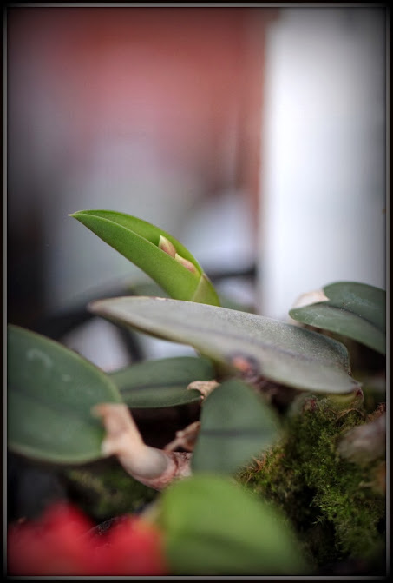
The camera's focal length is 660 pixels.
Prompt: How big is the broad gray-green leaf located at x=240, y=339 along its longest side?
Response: approx. 67 millimeters

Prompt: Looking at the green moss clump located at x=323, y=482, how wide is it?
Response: approx. 32 millimeters

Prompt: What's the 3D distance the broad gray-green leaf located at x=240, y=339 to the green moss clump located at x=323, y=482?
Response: approx. 52 millimeters

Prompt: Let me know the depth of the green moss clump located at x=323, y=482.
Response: approx. 177 millimeters

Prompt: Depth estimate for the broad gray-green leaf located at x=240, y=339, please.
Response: approx. 156 millimeters

